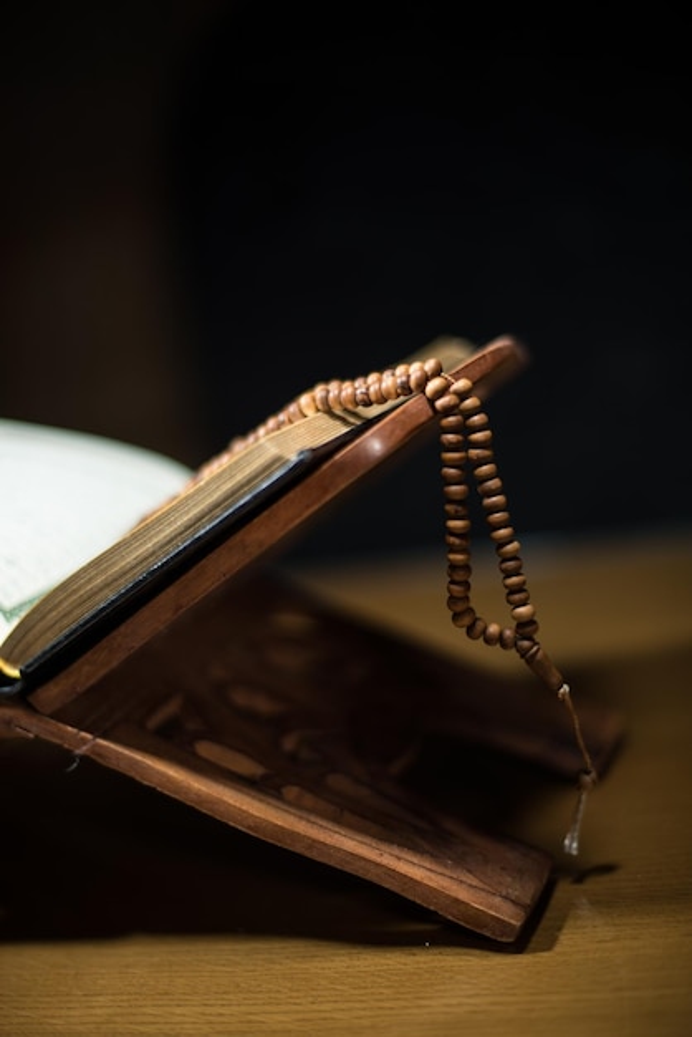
From where the picture was taken, the bead string at (x=457, y=522) is about 703 mm away.
